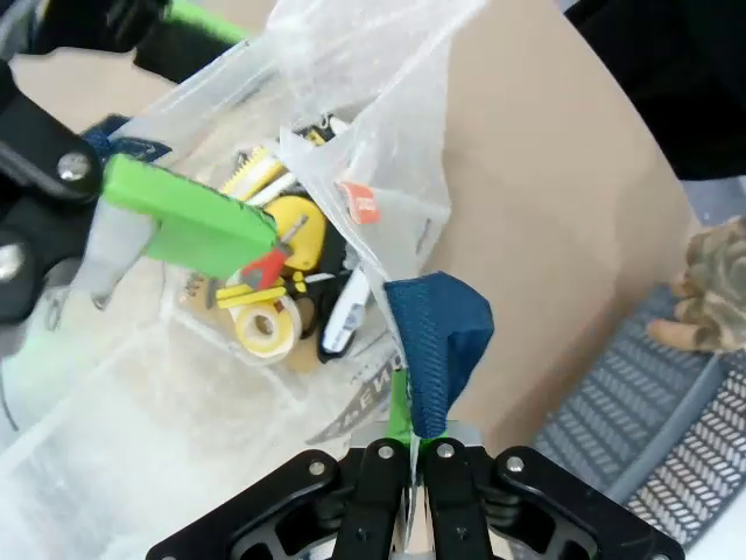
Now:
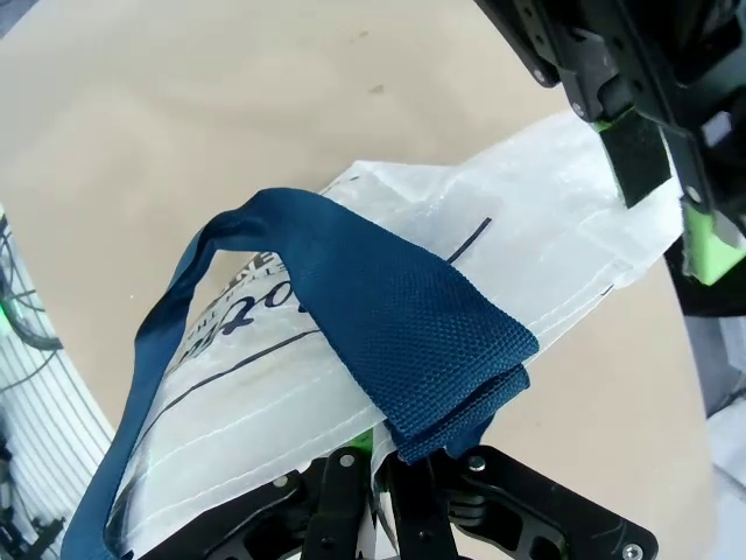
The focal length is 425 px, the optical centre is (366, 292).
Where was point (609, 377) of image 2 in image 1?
[557, 247]
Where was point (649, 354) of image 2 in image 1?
[594, 214]
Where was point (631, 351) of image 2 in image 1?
[573, 216]
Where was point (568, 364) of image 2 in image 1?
[509, 245]
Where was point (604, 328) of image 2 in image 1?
[536, 200]
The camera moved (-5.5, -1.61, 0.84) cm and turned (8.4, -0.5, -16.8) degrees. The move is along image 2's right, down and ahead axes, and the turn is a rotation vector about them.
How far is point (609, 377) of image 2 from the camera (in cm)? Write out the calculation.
Same point in image 1: (557, 247)
Lens distortion: too large to triangulate
Depth ≈ 35.9 cm
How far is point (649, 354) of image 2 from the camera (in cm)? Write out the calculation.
Same point in image 1: (594, 214)
Lens distortion: too large to triangulate
Depth ≈ 35.1 cm
